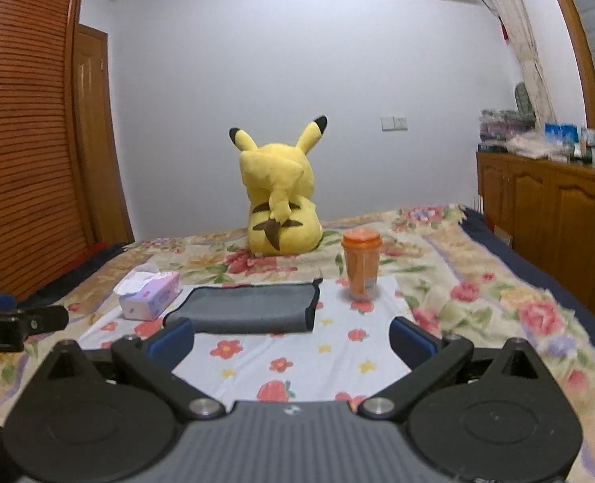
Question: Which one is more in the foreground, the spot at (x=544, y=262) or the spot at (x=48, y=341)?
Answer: The spot at (x=48, y=341)

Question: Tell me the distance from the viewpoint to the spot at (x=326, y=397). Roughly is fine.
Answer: Around 0.35 m

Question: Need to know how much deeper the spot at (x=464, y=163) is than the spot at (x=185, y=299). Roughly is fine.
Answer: Around 1.08 m

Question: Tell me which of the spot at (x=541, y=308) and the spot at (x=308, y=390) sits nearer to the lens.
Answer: The spot at (x=308, y=390)

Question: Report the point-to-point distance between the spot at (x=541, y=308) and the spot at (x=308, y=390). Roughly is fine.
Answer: Around 0.49 m

